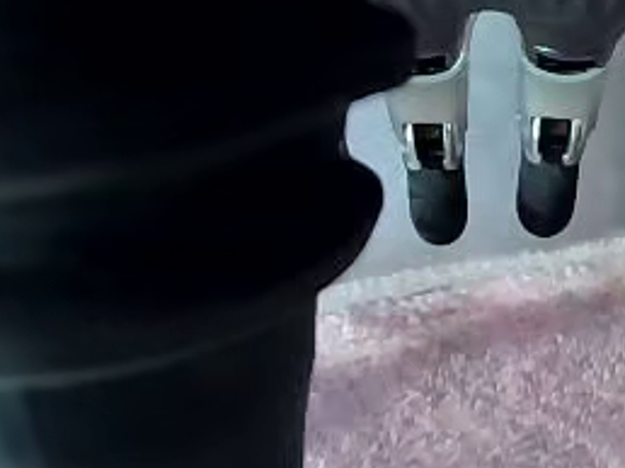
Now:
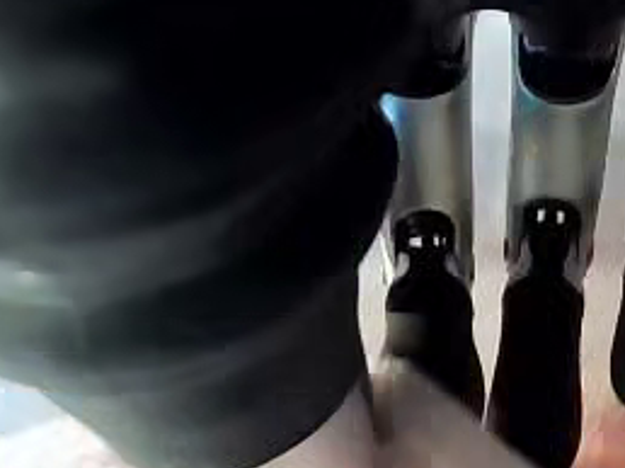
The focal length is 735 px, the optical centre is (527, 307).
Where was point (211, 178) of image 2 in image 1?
on the gripper
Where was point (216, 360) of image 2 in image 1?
on the gripper
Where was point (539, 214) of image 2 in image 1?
moved
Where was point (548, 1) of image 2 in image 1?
on the gripper
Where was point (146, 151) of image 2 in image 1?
on the gripper
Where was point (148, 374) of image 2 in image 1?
on the gripper
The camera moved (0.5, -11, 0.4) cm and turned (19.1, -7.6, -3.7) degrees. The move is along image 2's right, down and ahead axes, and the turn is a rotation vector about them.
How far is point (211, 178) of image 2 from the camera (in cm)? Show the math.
In image 1: it moves with the camera, so can't triangulate
Depth by eye ≈ 5.0 cm
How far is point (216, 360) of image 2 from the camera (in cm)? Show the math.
In image 1: it moves with the camera, so can't triangulate
Depth by eye ≈ 7.4 cm
